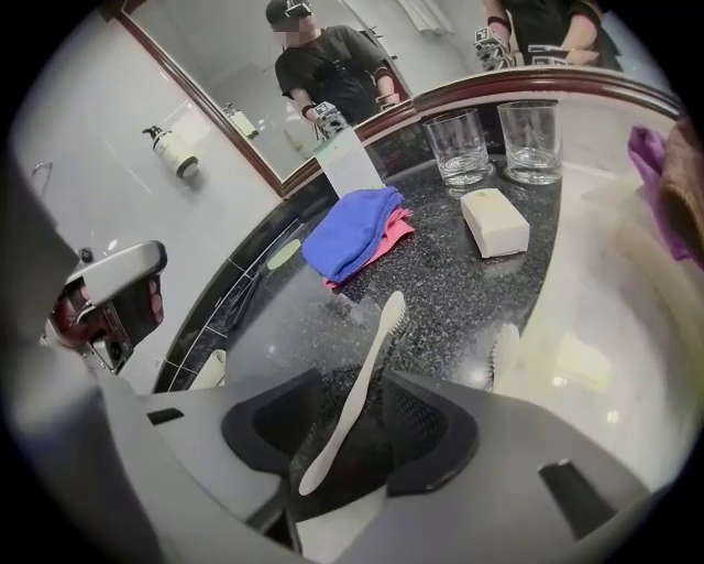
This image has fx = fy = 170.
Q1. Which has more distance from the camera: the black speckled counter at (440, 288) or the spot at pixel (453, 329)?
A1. black speckled counter at (440, 288)

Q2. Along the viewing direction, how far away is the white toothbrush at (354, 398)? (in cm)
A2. 11.3

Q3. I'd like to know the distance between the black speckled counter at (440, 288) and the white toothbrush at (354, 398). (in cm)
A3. 11.3

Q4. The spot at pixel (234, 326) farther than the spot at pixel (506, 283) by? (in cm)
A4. 22.8

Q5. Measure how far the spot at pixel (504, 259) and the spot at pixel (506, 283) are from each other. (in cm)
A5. 2.5

